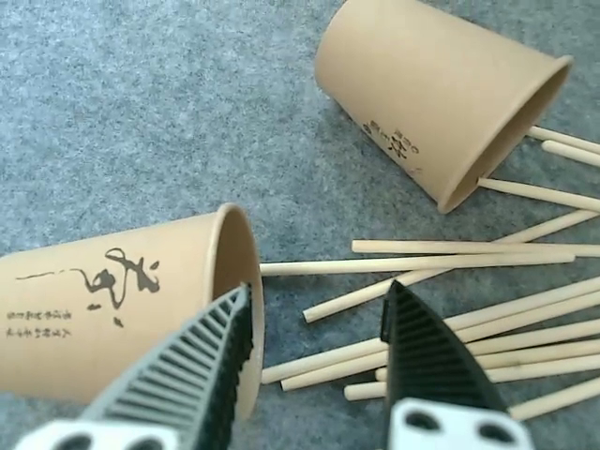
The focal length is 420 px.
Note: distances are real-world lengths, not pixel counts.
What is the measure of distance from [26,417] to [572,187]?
9.82 inches

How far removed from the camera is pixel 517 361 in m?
0.165

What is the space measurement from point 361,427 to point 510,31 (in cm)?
19.7

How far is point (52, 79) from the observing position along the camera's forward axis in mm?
206

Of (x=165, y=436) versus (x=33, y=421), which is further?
(x=33, y=421)

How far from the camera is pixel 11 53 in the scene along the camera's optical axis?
210 millimetres

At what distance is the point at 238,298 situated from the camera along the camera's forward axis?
117 millimetres

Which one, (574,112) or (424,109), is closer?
(424,109)

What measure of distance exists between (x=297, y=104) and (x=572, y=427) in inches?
6.96

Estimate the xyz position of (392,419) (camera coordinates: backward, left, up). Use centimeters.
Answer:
(-7.5, -1.6, -3.4)

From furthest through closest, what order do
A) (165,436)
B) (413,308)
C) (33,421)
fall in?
(33,421) > (413,308) > (165,436)

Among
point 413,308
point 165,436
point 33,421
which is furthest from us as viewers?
point 33,421

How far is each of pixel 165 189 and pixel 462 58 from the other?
131mm

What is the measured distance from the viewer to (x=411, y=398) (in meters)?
0.082

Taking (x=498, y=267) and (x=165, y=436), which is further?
(x=498, y=267)

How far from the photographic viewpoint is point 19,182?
0.194 meters

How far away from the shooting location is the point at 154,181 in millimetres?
193

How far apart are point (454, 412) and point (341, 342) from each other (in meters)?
0.099

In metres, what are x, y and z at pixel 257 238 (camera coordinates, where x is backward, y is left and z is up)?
(-0.185, 0.018, -0.005)

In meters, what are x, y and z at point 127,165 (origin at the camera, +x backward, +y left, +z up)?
(-0.195, 0.079, 0.029)

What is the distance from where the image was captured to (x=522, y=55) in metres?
0.128

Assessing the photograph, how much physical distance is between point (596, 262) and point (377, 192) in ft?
0.315

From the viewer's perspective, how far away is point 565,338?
0.547 feet
